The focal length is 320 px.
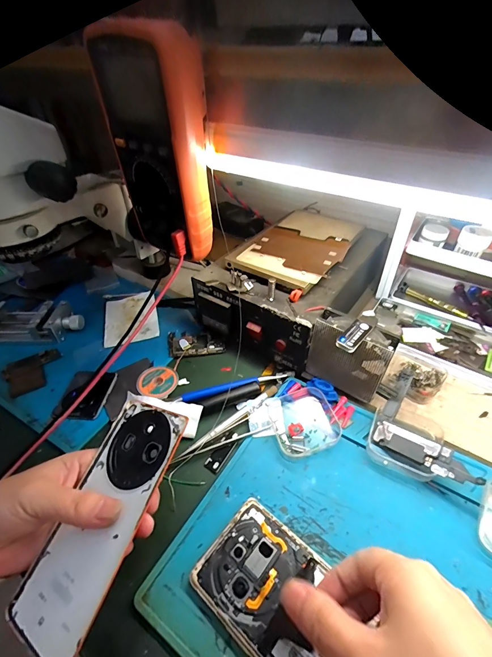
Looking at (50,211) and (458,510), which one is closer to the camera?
(458,510)

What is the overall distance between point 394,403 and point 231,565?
209 millimetres

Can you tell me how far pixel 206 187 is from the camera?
11.57 inches

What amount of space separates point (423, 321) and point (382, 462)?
0.785 ft

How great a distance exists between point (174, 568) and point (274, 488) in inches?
3.92

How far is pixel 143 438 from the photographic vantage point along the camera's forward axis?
0.847ft

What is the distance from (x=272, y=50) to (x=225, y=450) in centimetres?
39.2

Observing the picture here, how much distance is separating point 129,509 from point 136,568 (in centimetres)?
6.4

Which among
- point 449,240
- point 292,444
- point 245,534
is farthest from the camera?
point 449,240

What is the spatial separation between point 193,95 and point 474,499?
0.403 meters

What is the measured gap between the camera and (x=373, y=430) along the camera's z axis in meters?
0.316

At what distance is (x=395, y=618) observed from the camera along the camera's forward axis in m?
0.148

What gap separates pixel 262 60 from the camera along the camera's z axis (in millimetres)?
305

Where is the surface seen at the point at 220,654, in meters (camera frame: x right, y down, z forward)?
(-0.017, 0.214, 0.211)

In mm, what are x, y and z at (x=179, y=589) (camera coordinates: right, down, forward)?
(-49, 192, 237)

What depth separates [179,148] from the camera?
0.253 m

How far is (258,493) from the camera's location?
28.6cm

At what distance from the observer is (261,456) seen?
312mm

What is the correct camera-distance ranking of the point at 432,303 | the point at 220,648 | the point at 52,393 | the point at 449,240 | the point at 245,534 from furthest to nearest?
the point at 432,303, the point at 449,240, the point at 52,393, the point at 245,534, the point at 220,648

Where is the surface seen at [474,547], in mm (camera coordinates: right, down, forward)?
(180, 173, 254)

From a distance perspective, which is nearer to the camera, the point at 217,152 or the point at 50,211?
the point at 217,152

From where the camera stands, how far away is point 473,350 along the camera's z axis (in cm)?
40.9

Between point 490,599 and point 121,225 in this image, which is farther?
point 121,225
